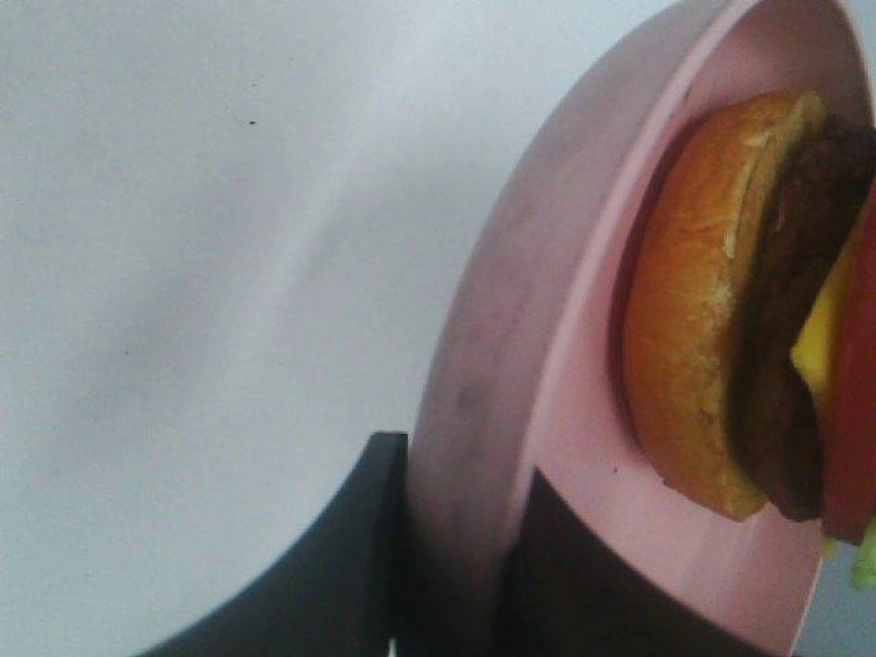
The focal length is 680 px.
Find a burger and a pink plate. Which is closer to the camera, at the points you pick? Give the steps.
Burger: at (726, 315), depth ≈ 12.7 cm
Pink plate: at (493, 371), depth ≈ 8.1 cm
Depths: 8.1 < 12.7
Answer: pink plate
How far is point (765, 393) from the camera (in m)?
0.128
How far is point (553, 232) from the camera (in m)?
0.082
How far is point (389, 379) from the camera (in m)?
0.290
